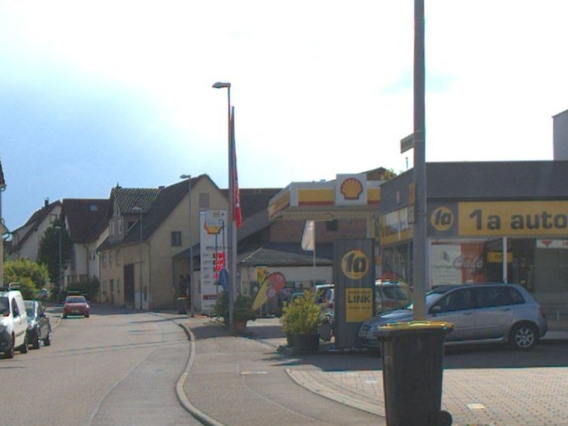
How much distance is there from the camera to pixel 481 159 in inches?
1196

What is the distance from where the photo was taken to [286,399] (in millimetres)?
16427

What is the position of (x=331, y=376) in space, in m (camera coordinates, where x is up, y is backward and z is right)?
(-2.65, -20.69, 0.80)

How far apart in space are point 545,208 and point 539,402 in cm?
1598

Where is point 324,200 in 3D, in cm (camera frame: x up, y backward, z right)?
(47, -4869, 158)

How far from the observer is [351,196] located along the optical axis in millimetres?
48557

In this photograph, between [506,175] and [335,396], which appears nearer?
[335,396]

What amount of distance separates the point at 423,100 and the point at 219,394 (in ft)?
20.0

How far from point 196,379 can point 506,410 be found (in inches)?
322

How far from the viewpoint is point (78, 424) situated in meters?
14.1

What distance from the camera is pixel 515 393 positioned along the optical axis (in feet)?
52.4

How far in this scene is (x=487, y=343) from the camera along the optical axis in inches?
1145

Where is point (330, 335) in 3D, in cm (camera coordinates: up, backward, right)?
(-321, -3357, 129)

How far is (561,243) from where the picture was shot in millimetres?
31248

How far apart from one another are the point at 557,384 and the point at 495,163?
1347 centimetres

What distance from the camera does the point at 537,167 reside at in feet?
100

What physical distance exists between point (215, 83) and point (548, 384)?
26603 millimetres

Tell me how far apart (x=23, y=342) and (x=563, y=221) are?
15042 millimetres

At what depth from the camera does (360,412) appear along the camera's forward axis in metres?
14.5
